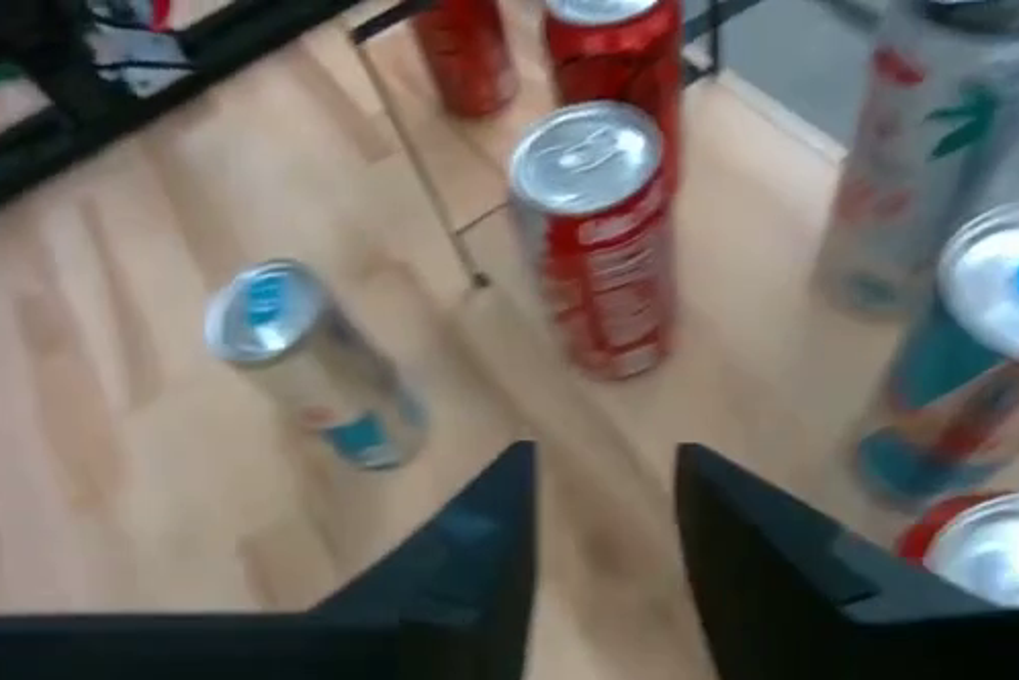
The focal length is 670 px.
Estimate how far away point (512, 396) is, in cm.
39.0
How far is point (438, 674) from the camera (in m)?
0.04
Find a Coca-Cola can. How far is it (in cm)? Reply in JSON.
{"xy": [483, 93], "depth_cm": 48.6}
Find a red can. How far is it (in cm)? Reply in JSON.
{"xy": [588, 156], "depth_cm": 24.0}
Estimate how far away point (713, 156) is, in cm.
39.1
